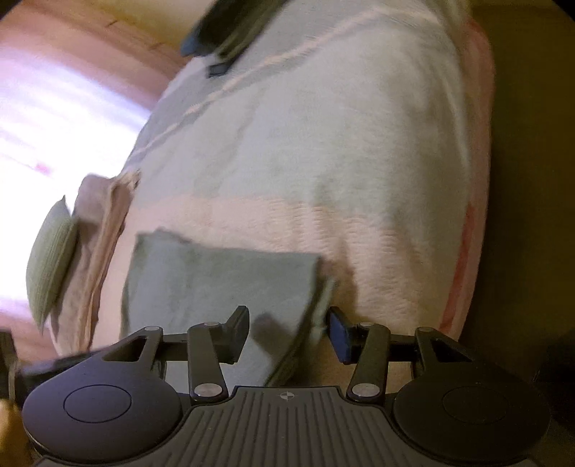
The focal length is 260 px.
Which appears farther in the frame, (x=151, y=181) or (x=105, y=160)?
(x=105, y=160)

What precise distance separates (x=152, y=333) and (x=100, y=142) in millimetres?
2046

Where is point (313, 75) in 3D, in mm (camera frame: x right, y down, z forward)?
(44, -213, 280)

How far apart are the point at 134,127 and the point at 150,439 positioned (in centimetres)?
220.0

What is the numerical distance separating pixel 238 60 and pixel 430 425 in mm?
690

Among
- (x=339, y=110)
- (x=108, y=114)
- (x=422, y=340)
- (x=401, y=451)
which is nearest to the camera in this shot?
(x=401, y=451)

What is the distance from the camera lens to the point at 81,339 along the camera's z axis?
2.195ft

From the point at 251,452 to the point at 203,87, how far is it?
0.775 m

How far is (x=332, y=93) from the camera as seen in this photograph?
0.245 meters

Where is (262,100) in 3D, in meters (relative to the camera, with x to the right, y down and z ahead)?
(-0.024, -0.214, 0.346)

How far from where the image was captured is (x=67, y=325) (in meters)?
0.664

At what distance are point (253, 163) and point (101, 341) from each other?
677 millimetres

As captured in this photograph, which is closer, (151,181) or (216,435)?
(216,435)

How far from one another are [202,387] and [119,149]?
2.091 metres

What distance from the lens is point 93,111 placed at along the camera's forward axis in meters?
1.410

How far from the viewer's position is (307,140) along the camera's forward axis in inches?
9.80

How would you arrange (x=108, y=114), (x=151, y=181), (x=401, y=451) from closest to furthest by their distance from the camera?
(x=401, y=451)
(x=151, y=181)
(x=108, y=114)

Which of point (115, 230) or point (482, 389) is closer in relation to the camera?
point (482, 389)

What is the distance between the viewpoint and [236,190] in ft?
1.010

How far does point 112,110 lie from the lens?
152.5 centimetres

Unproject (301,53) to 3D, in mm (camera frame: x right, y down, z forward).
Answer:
(35, -293, 324)

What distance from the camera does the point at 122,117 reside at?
63.00 inches

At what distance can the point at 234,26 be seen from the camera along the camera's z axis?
479 mm
